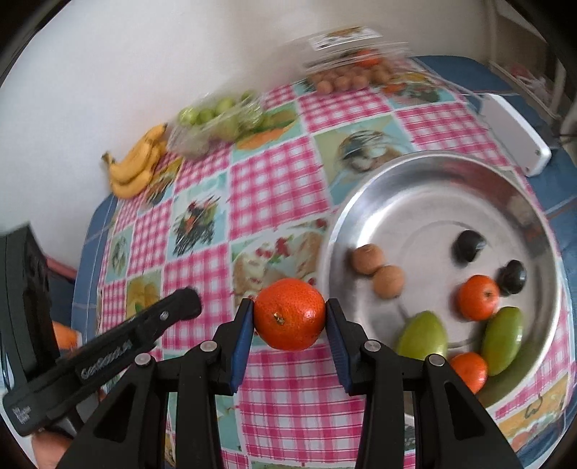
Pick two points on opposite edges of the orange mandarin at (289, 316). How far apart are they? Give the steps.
Actual size ≈ 4.0 cm
Edges: (289, 277), (289, 351)
Size in the image = 351 - 277 = 74 px
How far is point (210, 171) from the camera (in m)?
0.32
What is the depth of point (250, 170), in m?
0.29
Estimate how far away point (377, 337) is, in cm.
16.3
